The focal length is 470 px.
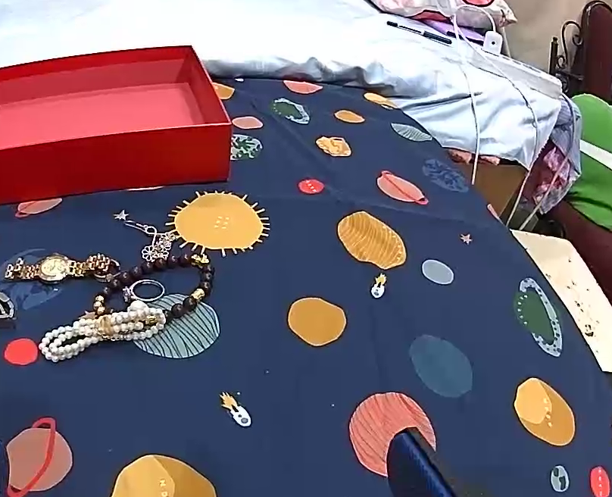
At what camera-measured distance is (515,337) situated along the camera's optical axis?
287 mm

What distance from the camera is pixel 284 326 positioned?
26.1 cm

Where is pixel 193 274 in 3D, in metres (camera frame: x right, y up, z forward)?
(-0.069, -0.016, 0.281)

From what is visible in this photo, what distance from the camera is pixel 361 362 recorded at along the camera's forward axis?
0.819 ft

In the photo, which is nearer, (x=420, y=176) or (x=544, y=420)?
(x=544, y=420)

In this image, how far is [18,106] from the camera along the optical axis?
0.449 metres

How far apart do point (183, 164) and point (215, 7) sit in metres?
0.588

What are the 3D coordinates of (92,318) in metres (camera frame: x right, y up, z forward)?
(-0.114, -0.037, 0.233)

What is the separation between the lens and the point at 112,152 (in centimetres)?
31.4

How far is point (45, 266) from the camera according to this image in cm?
25.8

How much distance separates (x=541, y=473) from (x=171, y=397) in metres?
0.203

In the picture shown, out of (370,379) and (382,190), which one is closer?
(370,379)

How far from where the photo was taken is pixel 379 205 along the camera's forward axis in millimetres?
375

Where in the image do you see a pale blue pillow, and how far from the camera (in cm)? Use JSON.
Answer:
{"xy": [159, 4], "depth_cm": 77.2}

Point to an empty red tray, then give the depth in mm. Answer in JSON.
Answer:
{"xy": [83, 174], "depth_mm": 316}

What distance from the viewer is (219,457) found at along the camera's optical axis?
19.3 cm

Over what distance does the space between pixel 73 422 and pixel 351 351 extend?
0.151 meters

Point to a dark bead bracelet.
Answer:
[174,288]

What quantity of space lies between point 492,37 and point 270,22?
397 mm

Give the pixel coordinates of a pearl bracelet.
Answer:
[102, 331]

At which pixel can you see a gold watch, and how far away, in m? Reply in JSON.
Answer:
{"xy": [60, 269], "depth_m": 0.260}
